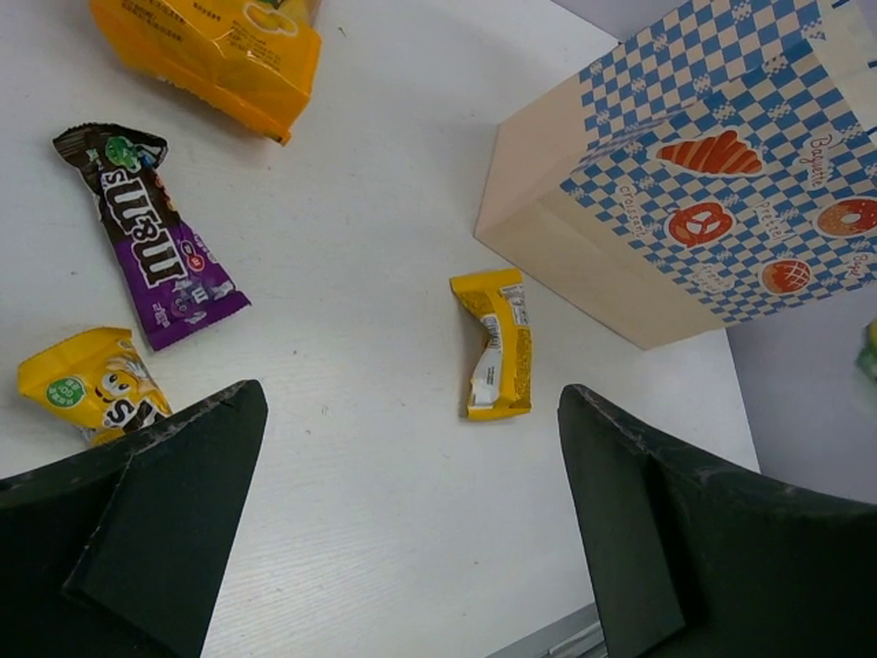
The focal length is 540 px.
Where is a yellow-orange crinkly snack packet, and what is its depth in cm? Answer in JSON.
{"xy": [491, 295], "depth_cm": 46.8}
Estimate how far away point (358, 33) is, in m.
0.480
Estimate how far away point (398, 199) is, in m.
0.463
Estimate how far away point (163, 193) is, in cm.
32.4
